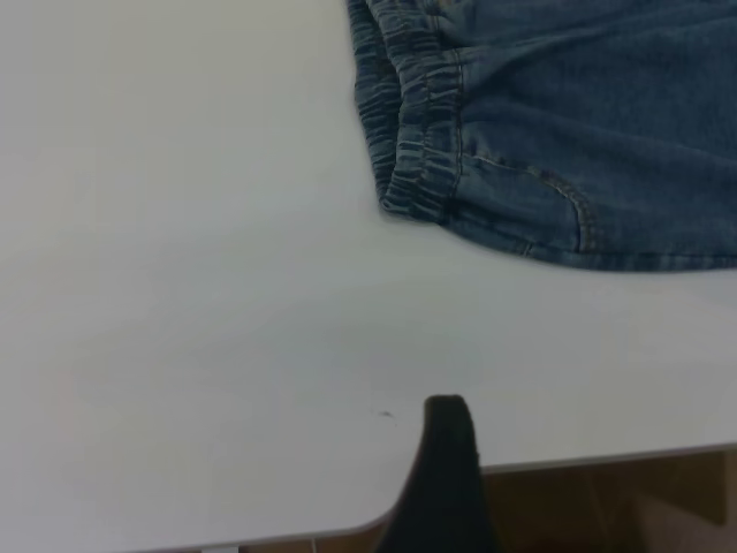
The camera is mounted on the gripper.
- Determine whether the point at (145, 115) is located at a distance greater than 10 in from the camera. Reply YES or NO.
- YES.
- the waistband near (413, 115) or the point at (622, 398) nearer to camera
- The point at (622, 398).
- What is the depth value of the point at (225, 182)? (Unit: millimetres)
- 489 mm.
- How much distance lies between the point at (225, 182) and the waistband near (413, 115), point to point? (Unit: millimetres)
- 138 mm.
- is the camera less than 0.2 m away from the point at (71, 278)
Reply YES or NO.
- NO.
